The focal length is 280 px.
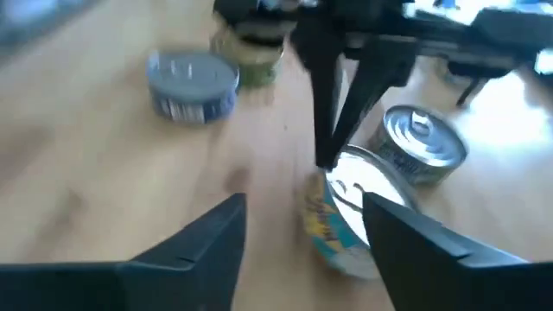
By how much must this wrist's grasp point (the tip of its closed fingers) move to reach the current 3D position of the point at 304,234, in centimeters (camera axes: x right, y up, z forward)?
(0.6, -4.0, 10.1)

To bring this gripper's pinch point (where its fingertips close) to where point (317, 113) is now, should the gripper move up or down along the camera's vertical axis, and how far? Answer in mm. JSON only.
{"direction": "up", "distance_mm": 44}

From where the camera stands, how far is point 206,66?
276 mm

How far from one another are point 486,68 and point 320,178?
0.399ft

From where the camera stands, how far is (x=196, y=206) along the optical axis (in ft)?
0.683

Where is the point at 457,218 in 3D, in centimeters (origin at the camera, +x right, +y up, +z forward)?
(15.7, -5.6, 25.0)

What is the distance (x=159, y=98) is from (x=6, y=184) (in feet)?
0.395

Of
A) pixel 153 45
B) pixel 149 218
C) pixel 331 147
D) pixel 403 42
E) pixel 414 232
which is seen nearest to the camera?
pixel 414 232

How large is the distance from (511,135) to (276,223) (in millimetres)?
345

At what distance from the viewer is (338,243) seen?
6.17 inches

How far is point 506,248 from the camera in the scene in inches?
9.38

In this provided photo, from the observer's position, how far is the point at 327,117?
0.167 metres

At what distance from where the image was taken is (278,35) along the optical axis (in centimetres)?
19.1

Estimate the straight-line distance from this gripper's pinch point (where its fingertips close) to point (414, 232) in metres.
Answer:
0.044

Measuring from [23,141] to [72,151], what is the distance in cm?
3.6

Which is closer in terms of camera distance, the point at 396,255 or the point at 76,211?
the point at 396,255

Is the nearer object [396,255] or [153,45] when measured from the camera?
[396,255]

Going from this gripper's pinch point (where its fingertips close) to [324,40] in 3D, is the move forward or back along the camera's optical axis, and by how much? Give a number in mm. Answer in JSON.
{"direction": "forward", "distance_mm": 48}

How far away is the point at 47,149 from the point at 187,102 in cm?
11.2

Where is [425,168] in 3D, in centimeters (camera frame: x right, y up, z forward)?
(12.6, -1.1, 24.6)

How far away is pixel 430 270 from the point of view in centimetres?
6.6

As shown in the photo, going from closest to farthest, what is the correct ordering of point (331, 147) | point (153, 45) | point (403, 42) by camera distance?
point (403, 42)
point (331, 147)
point (153, 45)

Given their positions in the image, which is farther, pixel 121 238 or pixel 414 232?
pixel 121 238

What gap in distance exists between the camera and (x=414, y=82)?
404 millimetres

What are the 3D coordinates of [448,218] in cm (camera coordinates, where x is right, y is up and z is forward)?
(14.7, -5.5, 24.8)

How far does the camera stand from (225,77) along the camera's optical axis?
10.65 inches

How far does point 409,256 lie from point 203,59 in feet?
0.884
